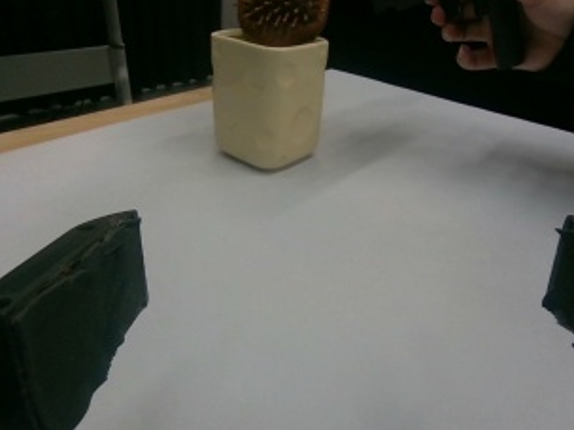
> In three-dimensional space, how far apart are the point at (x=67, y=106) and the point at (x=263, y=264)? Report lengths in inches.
Roughly 82.2 inches.
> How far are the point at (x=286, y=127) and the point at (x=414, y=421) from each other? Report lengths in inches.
Close to 9.8 inches.
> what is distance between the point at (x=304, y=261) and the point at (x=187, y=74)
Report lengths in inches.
95.6 inches or so.
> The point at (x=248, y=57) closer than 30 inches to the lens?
yes
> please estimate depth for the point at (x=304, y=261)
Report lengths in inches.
That's 10.9 inches.
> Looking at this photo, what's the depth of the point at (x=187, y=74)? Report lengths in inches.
Maybe 97.0 inches.
